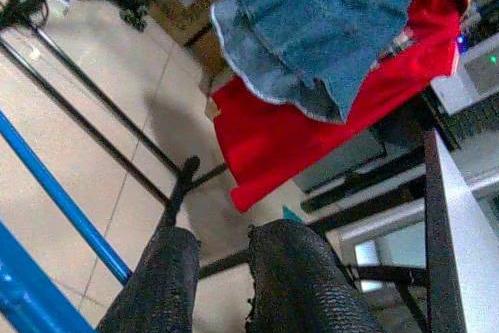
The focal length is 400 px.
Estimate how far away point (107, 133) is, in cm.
107.1
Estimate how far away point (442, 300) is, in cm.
25.6
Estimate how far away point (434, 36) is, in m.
0.728
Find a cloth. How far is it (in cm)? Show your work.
Pixel: (304, 34)
Edges: (221, 42), (389, 42)
Size in pixels = 389 - 221 = 168 px
Actual size ~ 32.9 cm
Depth = focal length * actual size / size in pixels = 400 * 32.9 / 168 = 78.3 cm
